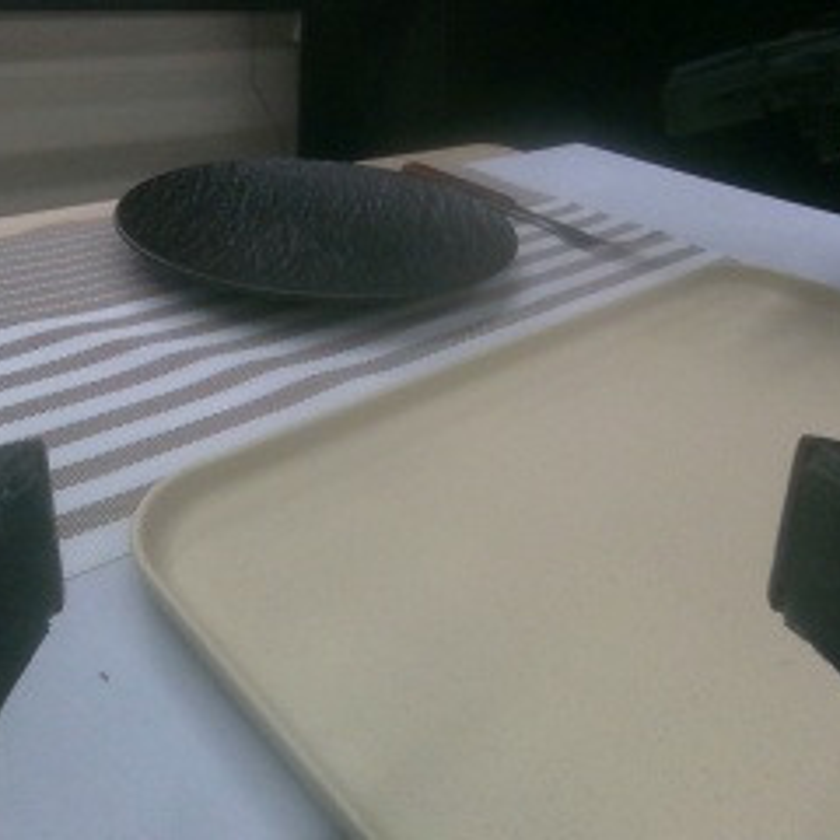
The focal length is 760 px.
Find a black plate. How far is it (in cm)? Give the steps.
Pixel: (295, 229)
Endpoints: (116, 215), (514, 244)
Size in pixels = √((514 - 116)² + (244 - 215)²) = 399 px
True size ≈ 20.3 cm
Depth = focal length × true size / size in pixels = 760 × 20.3 / 399 = 38.7 cm
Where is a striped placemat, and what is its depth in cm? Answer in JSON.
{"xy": [22, 337], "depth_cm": 31.5}
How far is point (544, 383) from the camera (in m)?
0.309
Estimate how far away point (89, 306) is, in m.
0.345
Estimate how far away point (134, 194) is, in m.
0.413
